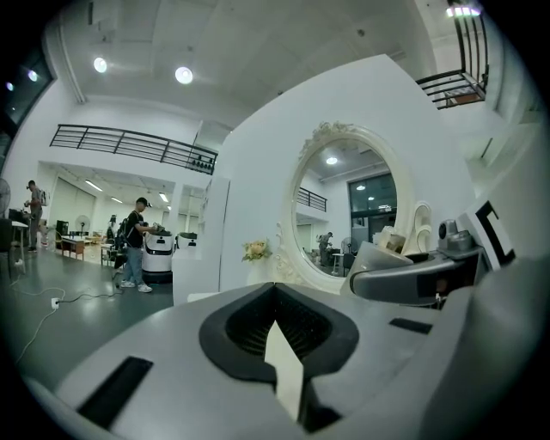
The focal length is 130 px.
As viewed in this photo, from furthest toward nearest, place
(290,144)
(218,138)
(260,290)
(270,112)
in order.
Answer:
(218,138), (270,112), (290,144), (260,290)

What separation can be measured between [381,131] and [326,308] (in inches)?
24.30

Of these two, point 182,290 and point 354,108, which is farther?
point 182,290

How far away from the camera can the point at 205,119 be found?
3.455 metres

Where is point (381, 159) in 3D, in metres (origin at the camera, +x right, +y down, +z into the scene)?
(0.352, -0.198, 0.336)

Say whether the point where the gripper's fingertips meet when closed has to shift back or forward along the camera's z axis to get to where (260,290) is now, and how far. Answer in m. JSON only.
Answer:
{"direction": "back", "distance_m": 0.020}

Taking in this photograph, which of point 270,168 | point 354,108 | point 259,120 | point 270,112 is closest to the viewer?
point 354,108

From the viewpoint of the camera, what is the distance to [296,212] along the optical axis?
671 millimetres

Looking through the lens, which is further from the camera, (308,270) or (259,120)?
(259,120)

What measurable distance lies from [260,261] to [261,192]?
0.509 metres

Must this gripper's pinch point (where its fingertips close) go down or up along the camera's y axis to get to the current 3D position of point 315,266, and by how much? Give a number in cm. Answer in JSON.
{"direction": "down", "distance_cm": 15.0}

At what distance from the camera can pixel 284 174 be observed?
78.7cm

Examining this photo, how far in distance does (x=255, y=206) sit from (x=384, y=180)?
847mm

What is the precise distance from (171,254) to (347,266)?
2921mm

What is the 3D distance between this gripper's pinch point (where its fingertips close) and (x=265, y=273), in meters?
0.665

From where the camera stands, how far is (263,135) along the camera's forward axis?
117.8 centimetres

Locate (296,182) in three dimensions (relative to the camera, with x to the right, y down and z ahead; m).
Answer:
(0.111, -0.191, 0.659)

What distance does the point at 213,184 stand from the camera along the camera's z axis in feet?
5.333

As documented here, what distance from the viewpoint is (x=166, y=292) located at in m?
1.620

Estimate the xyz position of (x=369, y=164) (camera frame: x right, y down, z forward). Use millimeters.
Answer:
(345, -198, 389)

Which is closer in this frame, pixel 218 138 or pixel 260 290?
pixel 260 290

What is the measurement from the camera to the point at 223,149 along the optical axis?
2.899 meters

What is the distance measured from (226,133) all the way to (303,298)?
17.958 ft

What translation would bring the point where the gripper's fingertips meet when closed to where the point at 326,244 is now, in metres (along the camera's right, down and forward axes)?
(0.211, 0.053, 0.407)

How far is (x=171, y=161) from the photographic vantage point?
2.799 metres

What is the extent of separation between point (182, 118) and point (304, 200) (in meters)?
5.031

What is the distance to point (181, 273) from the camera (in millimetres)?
1276
